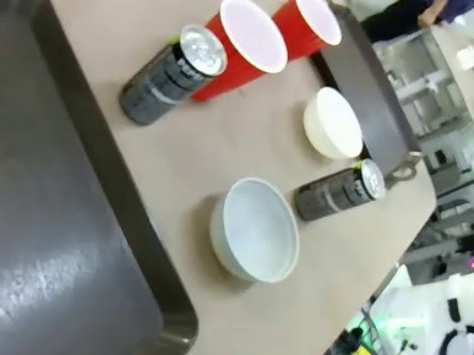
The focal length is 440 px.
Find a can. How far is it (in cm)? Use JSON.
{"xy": [194, 60], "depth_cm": 36.2}
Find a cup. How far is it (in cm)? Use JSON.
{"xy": [250, 38], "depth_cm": 44.2}
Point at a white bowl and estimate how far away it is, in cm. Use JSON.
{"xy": [254, 229], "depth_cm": 50.7}
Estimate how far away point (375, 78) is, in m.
0.921
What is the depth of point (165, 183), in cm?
45.6
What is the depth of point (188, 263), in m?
0.445
